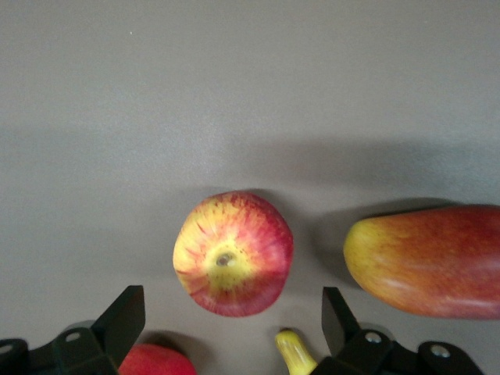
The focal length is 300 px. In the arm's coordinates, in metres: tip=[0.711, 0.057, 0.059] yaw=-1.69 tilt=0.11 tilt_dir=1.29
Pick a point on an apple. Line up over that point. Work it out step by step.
Apple: at (232, 254)
Going straight down, the gripper lands at: (233, 304)
Error right in the image ≈ 0.000 m
Error up in the image ≈ 0.027 m
Image right, in the arm's axes = (cos(yaw), sin(yaw)) = (cos(-1.69), sin(-1.69)) = (-0.119, -0.993)
Image up, in the arm's axes = (-sin(yaw), cos(yaw)) = (0.993, -0.119)
Move = error right × image right + error up × image up = 0.000 × (-0.119, -0.993) + 0.027 × (0.993, -0.119) = (0.027, -0.003) m
Goal = tip + move = (0.711, 0.057) + (0.027, -0.003) = (0.738, 0.054) m
Distance to move = √(0.027² + (-0.003)²) = 0.027 m
Lined up before the move (within 0.02 m)? 0.027 ≥ 0.02, so no
